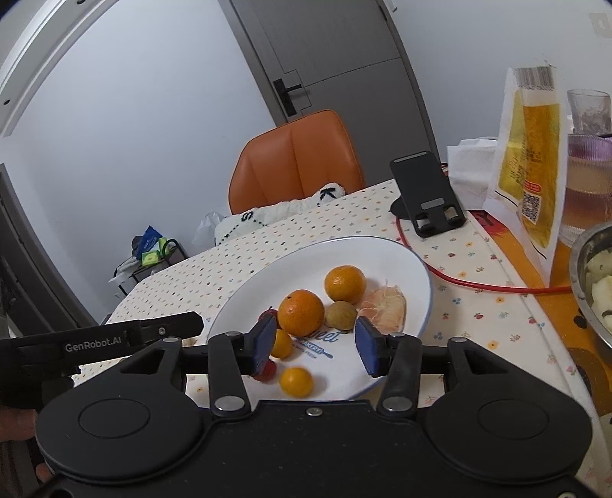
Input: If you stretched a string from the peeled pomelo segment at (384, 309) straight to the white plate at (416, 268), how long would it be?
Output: 4.4 centimetres
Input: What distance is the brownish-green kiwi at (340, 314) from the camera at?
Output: 23.4 centimetres
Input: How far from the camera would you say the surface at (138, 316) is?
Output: 45.9 centimetres
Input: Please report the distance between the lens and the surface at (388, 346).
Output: 9.8 centimetres
